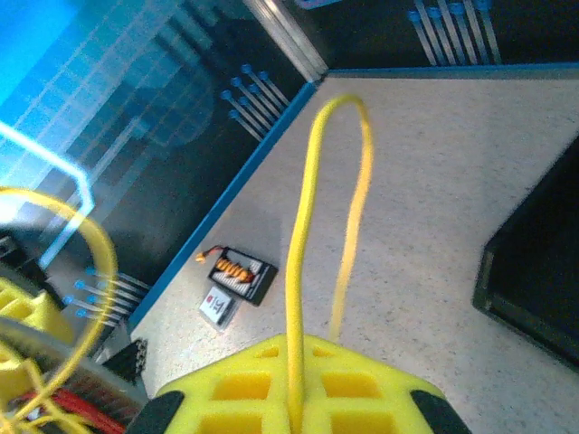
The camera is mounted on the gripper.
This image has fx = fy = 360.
Of the spot at 315,351 and the spot at 202,252, the camera is farther from the spot at 202,252.
The estimated depth of the spot at 198,278 from the camera is 689 millimetres.
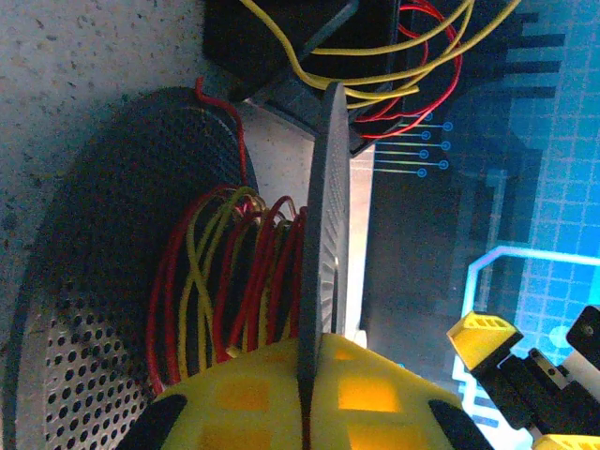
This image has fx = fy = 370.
Of the spot at 566,67 and the spot at 118,130, the camera is farther from the spot at 566,67.
The estimated depth of the spot at 561,35 from the camera is 623 millimetres.
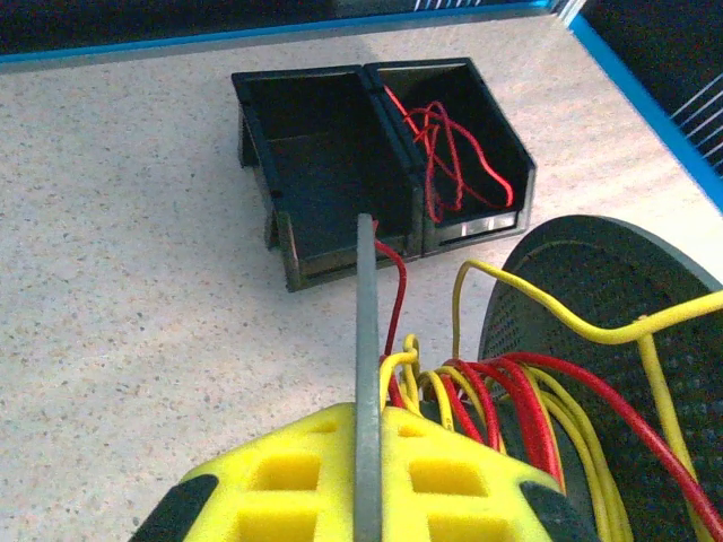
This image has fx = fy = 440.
Of the spot at 193,429 and the spot at 377,459, the camera is farther from the spot at 193,429.
The estimated depth of the spot at 94,481 from the camera is 285 millimetres.
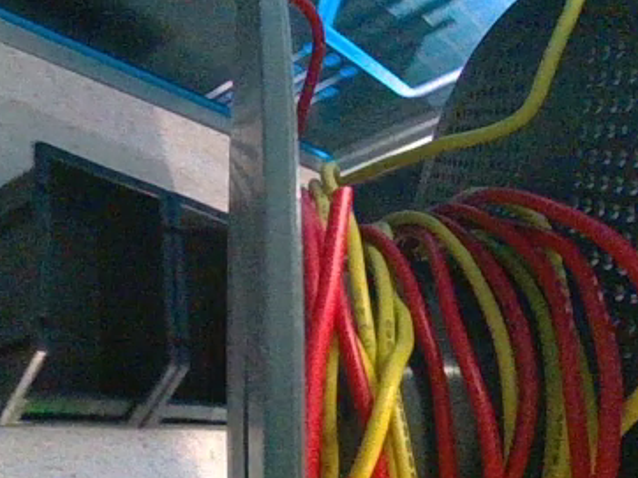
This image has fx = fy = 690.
Of the spot at 11,41 and the spot at 355,46, the camera is farther from the spot at 355,46.
The estimated depth of the spot at 71,217 from the camera is 537 millimetres.
